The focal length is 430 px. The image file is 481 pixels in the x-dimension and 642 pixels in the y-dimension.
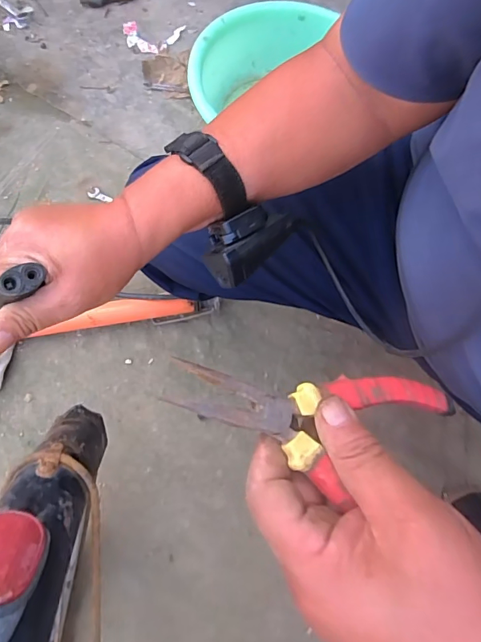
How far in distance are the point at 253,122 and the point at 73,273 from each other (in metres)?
0.158

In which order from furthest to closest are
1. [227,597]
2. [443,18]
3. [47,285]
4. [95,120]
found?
1. [95,120]
2. [227,597]
3. [47,285]
4. [443,18]

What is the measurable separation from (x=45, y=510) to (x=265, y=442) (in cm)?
13.0

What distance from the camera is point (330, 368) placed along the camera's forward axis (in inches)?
27.91

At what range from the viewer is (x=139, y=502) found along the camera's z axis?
0.618 metres

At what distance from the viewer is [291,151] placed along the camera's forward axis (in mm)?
287

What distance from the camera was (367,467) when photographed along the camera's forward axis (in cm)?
22.8

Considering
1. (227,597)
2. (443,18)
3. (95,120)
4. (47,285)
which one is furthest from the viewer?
(95,120)

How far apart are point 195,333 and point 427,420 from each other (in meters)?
0.356

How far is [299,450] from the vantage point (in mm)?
243

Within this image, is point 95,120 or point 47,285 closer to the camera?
point 47,285

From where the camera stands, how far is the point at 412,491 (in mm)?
219

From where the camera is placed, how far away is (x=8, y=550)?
0.206 metres

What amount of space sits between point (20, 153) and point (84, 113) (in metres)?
0.141

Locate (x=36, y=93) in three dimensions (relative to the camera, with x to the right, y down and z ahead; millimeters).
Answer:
(-394, -436, 695)

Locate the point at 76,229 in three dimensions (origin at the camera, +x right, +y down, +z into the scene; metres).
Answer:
(-0.106, -0.060, 0.255)

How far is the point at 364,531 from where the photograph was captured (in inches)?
8.74

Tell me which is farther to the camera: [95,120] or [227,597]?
[95,120]

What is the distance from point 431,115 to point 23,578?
0.357m

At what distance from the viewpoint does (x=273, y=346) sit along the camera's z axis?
697 millimetres

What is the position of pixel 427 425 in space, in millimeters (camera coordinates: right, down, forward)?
(253, 129, 732)

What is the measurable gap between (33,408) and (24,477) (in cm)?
36.7

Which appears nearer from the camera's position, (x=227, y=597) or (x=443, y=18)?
(x=443, y=18)
